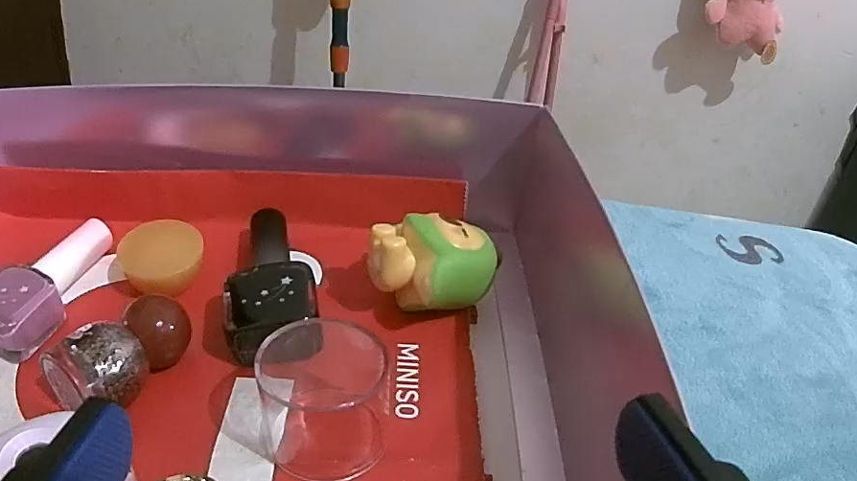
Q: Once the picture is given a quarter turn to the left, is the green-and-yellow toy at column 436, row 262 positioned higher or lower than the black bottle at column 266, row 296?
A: Higher
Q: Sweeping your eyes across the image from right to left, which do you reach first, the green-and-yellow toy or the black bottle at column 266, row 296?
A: The green-and-yellow toy
